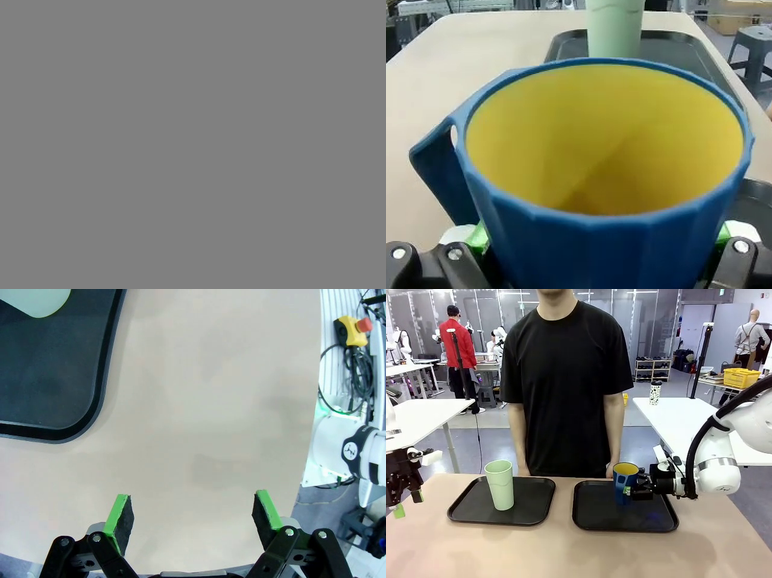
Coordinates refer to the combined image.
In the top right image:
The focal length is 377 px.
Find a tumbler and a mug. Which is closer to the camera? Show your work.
Tumbler: at (617, 8), depth ≈ 46.3 cm
Mug: at (606, 185), depth ≈ 14.1 cm
Compare the depths: 14.1 < 46.3
Closer: mug
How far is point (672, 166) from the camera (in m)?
0.126
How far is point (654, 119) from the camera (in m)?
0.126
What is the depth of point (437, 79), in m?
0.536
